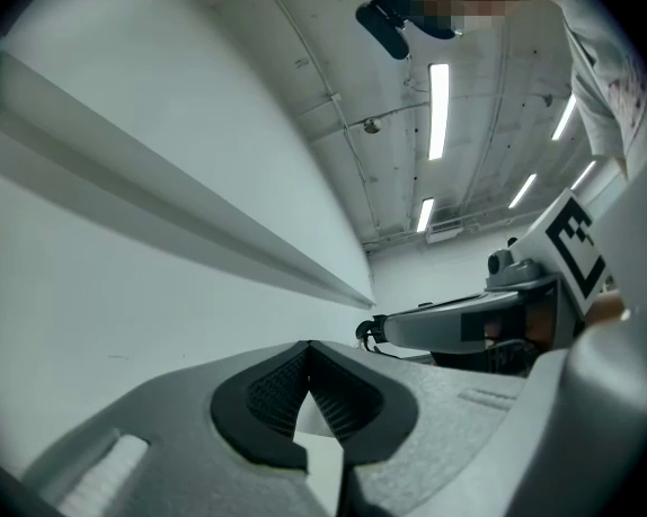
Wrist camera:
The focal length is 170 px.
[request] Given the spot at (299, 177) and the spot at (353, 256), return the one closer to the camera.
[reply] the spot at (299, 177)
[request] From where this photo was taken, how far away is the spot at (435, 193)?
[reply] That's 312 cm.
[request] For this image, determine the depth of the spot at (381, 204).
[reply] Around 324 cm.
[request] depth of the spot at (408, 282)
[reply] About 402 cm from the camera.
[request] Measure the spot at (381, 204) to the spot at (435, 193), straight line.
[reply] It's about 124 cm.
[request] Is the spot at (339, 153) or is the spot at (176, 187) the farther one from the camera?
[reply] The spot at (339, 153) is further.
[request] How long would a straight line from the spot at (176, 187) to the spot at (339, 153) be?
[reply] My estimate is 211 cm.
